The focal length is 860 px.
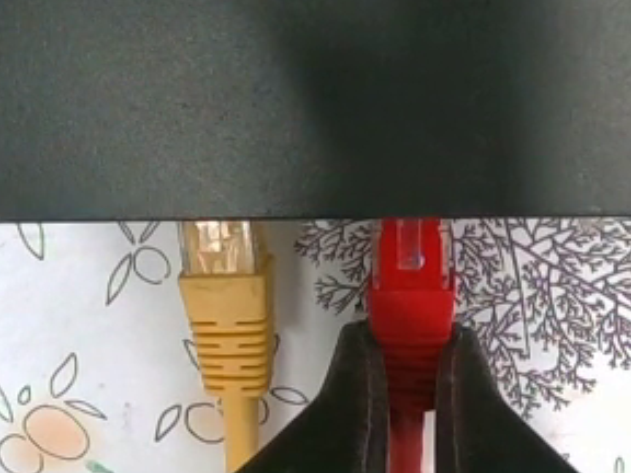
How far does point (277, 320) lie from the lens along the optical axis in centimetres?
15.3

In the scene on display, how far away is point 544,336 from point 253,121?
0.220 feet

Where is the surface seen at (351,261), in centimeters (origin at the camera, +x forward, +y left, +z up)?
(14.7, -0.6, -0.4)

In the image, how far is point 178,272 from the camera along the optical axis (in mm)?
152

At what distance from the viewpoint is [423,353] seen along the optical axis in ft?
0.428

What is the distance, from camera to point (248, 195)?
0.382ft

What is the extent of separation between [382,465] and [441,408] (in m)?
0.019

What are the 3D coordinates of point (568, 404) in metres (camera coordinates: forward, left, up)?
(0.151, -0.046, -0.030)

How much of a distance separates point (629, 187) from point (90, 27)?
0.071 m

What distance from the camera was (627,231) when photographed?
0.137 metres

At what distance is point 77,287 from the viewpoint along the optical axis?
0.156m

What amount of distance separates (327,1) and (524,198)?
35mm

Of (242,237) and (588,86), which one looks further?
(242,237)

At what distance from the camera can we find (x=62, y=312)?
0.520 feet

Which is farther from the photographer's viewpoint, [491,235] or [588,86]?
[491,235]

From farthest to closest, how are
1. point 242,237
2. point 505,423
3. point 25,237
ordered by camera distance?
point 25,237, point 242,237, point 505,423

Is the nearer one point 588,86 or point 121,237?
point 588,86

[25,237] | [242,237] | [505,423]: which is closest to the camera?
[505,423]

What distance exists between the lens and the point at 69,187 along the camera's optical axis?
12.0 centimetres

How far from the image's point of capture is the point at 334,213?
4.55 inches

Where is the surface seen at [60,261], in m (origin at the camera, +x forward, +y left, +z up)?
(0.155, 0.043, -0.004)

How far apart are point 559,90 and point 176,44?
0.048 metres
